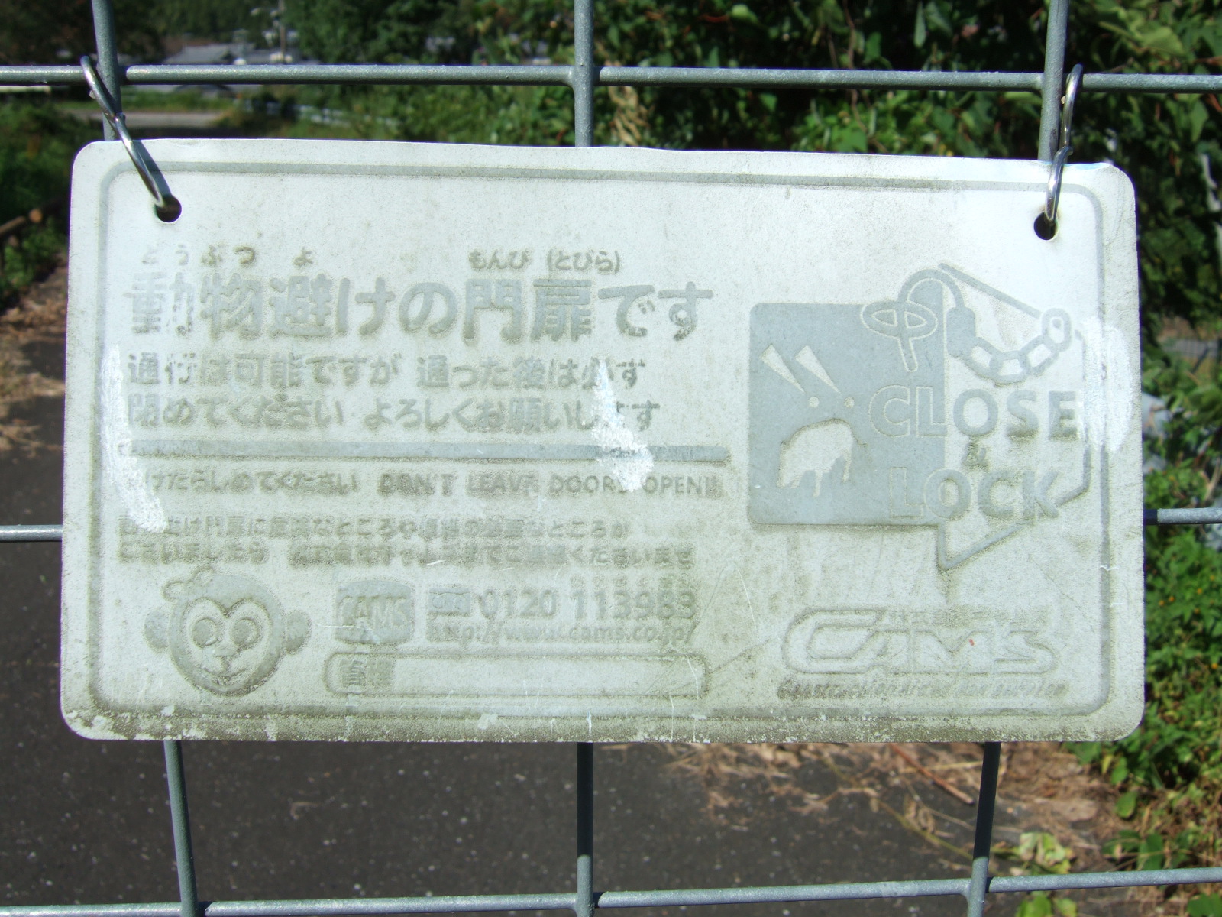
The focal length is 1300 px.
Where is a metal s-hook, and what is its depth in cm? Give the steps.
Position in the image: (1060, 157)
Edges: (1045, 238), (1078, 64)
Size in the image = sqrt((1078 - 1045)^2 + (238 - 64)^2) = 177 px
Real size: about 4.5 cm
Distance = focal length * real size / size in the image = 1300 * 4.5 / 177 = 33.1 cm
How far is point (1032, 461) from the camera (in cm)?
33.7
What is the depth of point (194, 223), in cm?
33.3
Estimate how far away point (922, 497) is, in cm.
33.7
